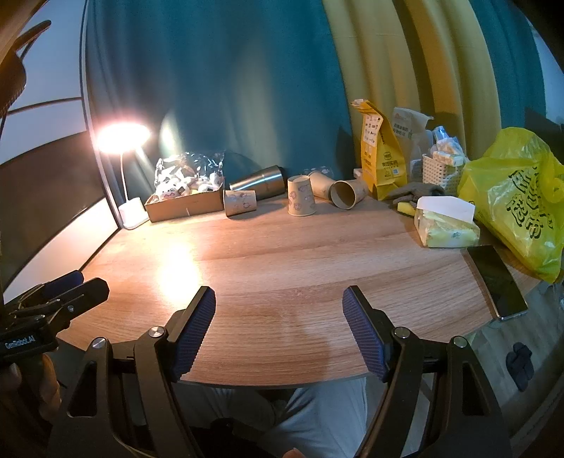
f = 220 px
In this picture, how far from the camera is the pale tissue pack at <444, 226> in centimeters?

30.3

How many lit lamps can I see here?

There is one lit lamp.

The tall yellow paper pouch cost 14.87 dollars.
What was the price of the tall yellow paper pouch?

14.87 dollars

I want the one farther from the camera, the yellow curtain at <422, 70> or the white woven basket at <441, 168>.

yellow curtain

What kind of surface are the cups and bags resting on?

A light wood-look tabletop

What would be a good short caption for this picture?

Gripper over a cluttered wooden table

Where along the depth axis is the teal curtain at <229, 87>, counting from the camera in centimeters?

54.4

